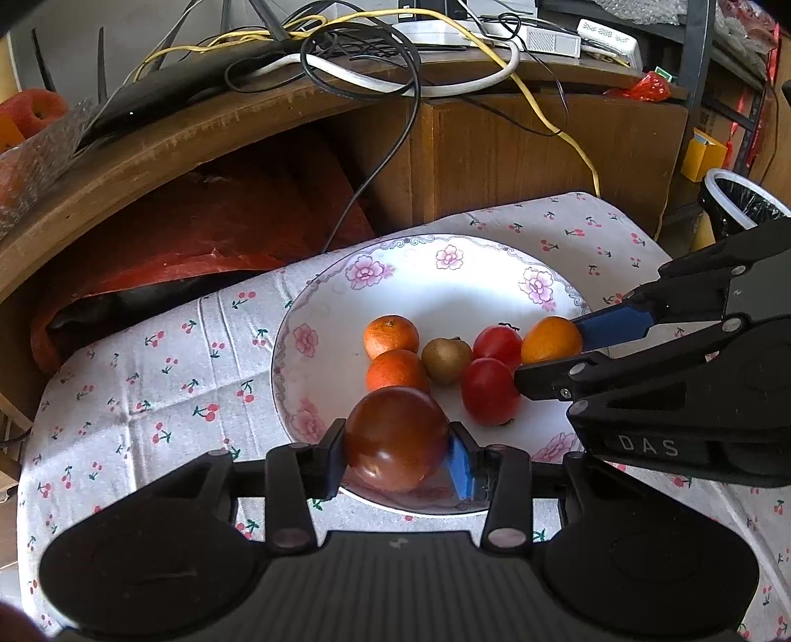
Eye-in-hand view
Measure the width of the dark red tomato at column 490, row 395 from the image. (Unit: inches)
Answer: 1.0 in
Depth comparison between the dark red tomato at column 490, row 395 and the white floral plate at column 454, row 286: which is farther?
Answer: the white floral plate
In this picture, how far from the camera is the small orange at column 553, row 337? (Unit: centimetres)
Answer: 16.4 cm
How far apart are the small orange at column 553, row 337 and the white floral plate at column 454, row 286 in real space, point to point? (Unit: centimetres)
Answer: 9.5 cm
